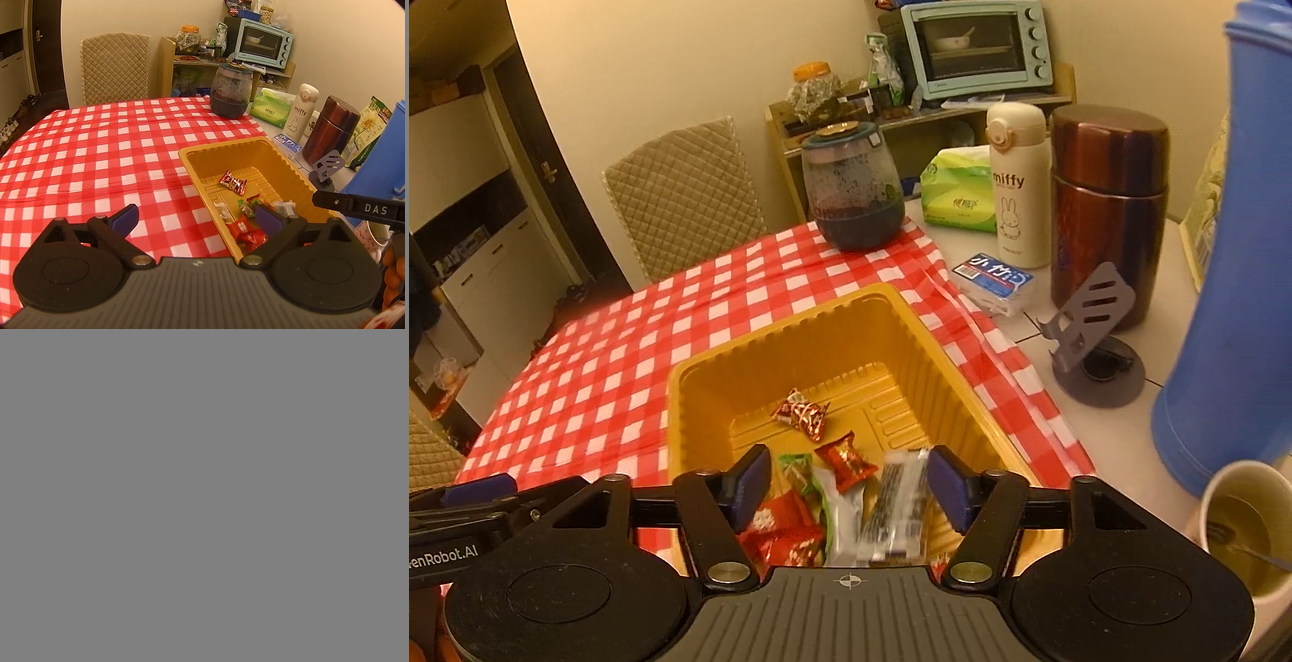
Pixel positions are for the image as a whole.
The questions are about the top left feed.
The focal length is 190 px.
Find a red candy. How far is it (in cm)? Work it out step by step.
Pixel: (232, 182)
Edge pixels: (222, 176), (245, 188)
Size in pixels = √((245 − 222)² + (188 − 176)²) = 26 px
Actual size ≈ 5.0 cm
Depth = focal length × actual size ÷ size in pixels = 190 × 5.0 ÷ 26 = 36.5 cm
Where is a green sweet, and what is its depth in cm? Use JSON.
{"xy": [245, 207], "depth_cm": 30.9}
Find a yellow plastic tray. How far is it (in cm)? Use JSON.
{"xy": [283, 156], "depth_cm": 36.2}
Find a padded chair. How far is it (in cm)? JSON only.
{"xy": [115, 67], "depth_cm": 95.3}
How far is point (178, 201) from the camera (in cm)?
32.8
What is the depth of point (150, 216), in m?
0.295
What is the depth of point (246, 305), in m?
0.039
